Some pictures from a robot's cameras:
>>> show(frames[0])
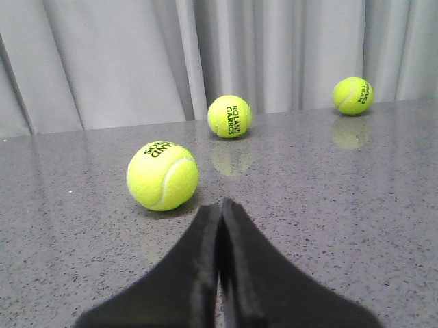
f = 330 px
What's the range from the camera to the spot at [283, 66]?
about 0.641m

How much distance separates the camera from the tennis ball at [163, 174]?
about 0.303m

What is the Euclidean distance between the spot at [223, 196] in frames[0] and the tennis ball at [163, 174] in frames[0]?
about 0.079m

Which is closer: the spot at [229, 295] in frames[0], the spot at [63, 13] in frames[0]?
the spot at [229, 295] in frames[0]

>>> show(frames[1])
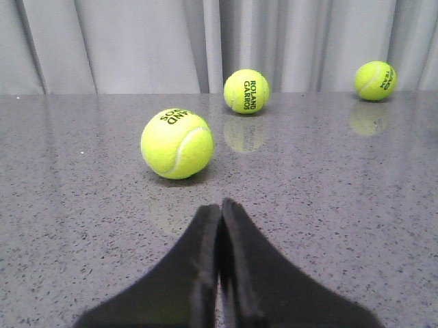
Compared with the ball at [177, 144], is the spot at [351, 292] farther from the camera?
no

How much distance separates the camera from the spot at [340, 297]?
about 0.064m

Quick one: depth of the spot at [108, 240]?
about 0.248m

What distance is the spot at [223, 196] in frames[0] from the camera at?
about 0.353m

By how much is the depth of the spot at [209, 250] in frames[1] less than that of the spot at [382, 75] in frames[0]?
0.568m

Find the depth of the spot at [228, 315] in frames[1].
about 0.090m

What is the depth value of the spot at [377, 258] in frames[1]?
about 0.227m

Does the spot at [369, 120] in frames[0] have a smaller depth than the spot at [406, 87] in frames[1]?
yes

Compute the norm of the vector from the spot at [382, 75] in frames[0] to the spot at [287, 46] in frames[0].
about 0.196m

